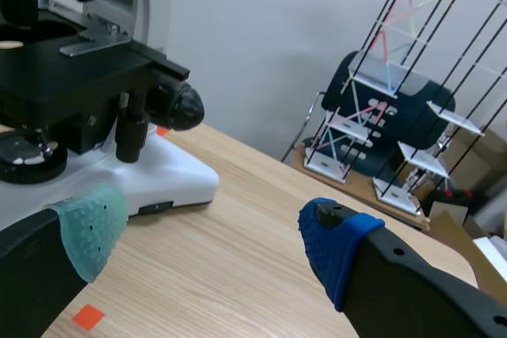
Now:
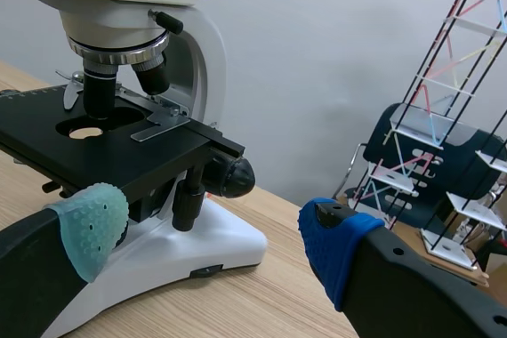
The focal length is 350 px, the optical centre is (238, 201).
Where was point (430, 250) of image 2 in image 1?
[380, 197]
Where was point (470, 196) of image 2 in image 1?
[420, 145]
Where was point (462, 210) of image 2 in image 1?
[411, 159]
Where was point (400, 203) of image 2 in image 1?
[354, 152]
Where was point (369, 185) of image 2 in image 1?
[326, 134]
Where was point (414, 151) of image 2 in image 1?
[370, 101]
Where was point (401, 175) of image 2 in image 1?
[357, 124]
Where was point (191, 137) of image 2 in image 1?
[131, 56]
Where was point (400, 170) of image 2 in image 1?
[356, 119]
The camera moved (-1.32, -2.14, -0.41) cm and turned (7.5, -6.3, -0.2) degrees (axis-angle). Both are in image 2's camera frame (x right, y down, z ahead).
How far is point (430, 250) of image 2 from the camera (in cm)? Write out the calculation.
In image 1: (380, 197)
Lens distortion: small
Corrected for the turn = (380, 197) rotated by (-7.5, 6.3, 0.2) degrees = (428, 245)
Disparity in y = 245 - 250 = -5 px, too small to triangulate
Estimated depth ≈ 124.4 cm
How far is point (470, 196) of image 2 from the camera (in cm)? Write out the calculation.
In image 1: (420, 145)
Lens distortion: small
Corrected for the turn = (420, 145) rotated by (-7.5, 6.3, 0.2) degrees = (469, 190)
Disparity in y = 190 - 196 = -6 px, too small to triangulate
Estimated depth ≈ 122.9 cm
